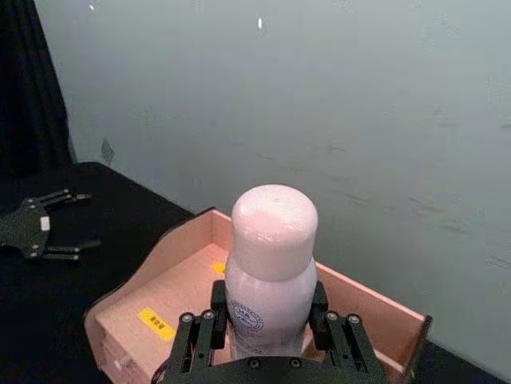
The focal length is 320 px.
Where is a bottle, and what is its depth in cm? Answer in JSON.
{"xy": [270, 274], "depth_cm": 11.8}
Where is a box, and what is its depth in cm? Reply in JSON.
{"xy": [130, 340], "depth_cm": 30.3}
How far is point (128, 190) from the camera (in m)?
0.73
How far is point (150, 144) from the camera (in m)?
0.68
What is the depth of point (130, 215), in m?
0.64
